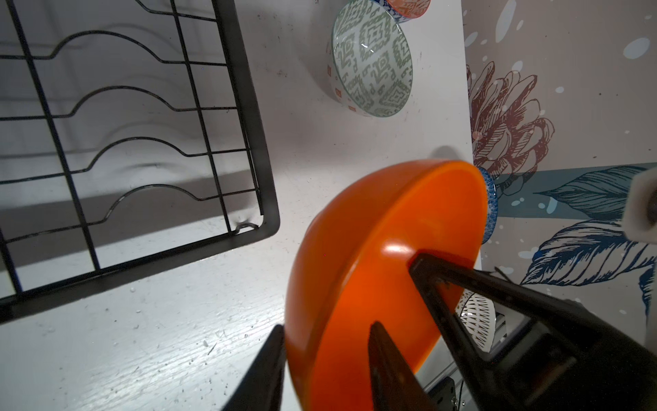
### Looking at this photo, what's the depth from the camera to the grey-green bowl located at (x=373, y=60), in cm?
approximately 30 centimeters

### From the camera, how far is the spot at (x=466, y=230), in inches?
approximately 6 inches

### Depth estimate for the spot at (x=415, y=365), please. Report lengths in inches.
approximately 6 inches

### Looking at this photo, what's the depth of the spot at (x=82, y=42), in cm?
approximately 17 centimeters

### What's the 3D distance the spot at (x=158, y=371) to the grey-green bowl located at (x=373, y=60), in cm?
approximately 39 centimeters

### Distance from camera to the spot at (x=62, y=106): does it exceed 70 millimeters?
yes

